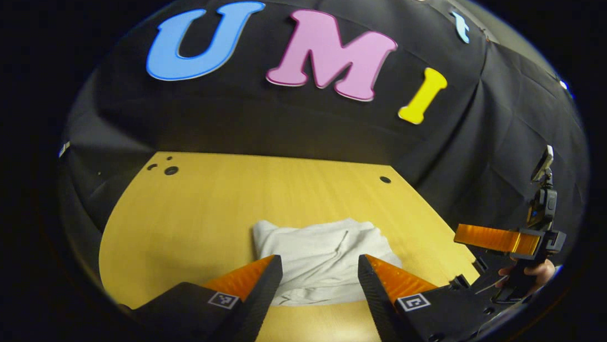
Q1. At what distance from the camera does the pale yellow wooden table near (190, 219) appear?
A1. About 0.40 m

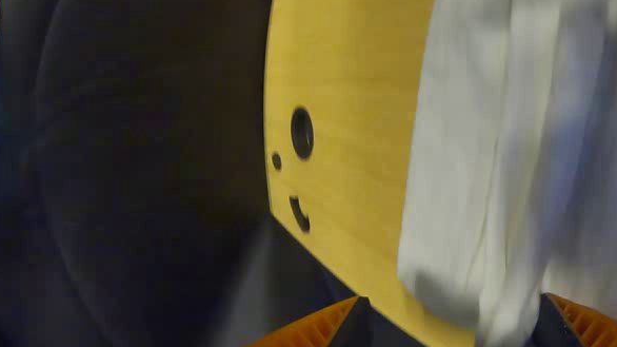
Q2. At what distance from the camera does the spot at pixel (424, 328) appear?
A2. About 0.23 m

